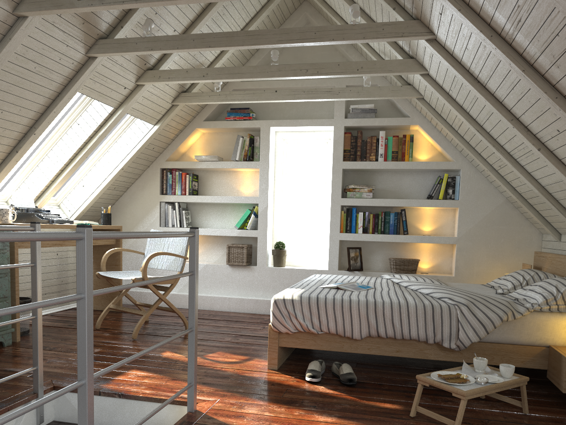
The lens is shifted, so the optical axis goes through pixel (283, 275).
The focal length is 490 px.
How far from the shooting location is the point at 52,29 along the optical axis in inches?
107

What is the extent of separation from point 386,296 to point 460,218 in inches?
73.2

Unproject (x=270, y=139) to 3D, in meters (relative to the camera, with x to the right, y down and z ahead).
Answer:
(-0.12, -1.29, 4.61)

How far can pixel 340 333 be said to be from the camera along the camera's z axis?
8.94 feet

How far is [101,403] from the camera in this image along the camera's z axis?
2.43 m

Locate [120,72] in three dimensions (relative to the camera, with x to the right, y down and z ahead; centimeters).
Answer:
(-114, -143, 343)

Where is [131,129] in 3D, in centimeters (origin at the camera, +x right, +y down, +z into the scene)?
(-137, -132, 438)

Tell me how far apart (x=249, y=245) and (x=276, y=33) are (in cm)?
231

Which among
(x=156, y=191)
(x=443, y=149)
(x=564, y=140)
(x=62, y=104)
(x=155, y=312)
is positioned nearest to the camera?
(x=564, y=140)

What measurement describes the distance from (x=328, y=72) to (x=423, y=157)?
5.14 ft

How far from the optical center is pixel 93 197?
14.8 feet

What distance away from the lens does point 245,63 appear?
15.0 feet

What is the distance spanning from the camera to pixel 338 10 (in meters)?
3.78

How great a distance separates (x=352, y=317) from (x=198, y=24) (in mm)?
2442

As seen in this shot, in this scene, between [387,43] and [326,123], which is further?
[326,123]

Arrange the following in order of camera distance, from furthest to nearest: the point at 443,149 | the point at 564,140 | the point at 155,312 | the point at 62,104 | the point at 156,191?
the point at 156,191, the point at 155,312, the point at 443,149, the point at 62,104, the point at 564,140

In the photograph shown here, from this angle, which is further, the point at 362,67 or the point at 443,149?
the point at 443,149

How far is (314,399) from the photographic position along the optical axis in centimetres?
240

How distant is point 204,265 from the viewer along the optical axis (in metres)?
4.85

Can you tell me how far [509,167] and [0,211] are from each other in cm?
353

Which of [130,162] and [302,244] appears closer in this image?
[130,162]

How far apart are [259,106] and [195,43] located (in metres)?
1.95

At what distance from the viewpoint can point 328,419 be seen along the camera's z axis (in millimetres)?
2146
